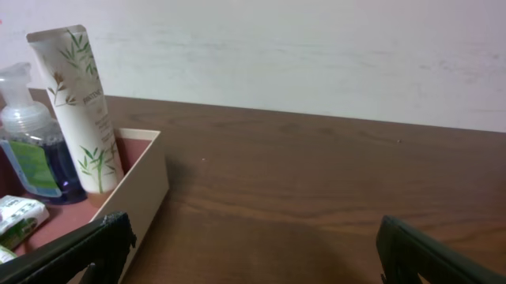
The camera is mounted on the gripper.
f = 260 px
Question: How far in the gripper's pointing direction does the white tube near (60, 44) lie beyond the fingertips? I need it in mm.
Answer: 185

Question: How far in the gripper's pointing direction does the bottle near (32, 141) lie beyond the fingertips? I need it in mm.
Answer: 178

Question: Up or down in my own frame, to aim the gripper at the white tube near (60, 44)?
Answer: up

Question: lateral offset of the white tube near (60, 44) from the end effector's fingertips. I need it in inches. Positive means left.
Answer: 7

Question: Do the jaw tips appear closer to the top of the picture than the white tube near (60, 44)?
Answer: no

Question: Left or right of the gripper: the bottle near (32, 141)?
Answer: left

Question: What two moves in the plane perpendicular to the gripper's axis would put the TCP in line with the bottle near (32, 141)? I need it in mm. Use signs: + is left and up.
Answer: 239, -45

